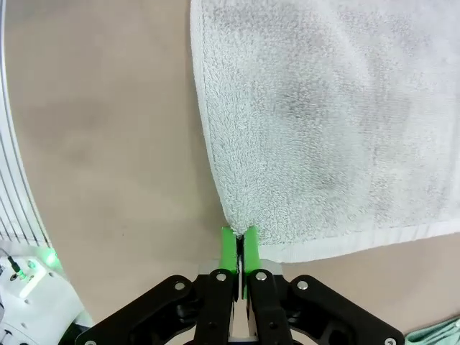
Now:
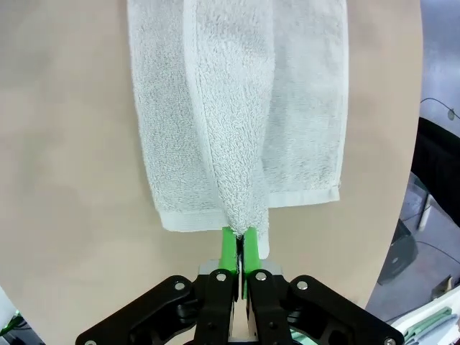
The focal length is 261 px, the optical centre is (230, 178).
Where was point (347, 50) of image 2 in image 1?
out of view
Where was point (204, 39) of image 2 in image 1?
moved
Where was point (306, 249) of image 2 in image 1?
out of view
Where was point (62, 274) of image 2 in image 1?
hidden
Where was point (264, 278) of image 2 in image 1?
on the gripper
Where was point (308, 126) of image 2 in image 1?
out of view
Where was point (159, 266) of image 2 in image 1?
[375, 289]
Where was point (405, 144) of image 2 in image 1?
out of view
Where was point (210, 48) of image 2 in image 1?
moved
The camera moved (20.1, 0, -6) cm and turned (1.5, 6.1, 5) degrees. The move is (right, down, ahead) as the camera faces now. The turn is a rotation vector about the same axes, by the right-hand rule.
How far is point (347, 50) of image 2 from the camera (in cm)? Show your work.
Match in image 1: out of view, so can't triangulate
Estimated depth ≈ 20.4 cm
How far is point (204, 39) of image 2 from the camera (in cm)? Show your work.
Match in image 1: it moved, so can't triangulate
Estimated depth ≈ 12.3 cm
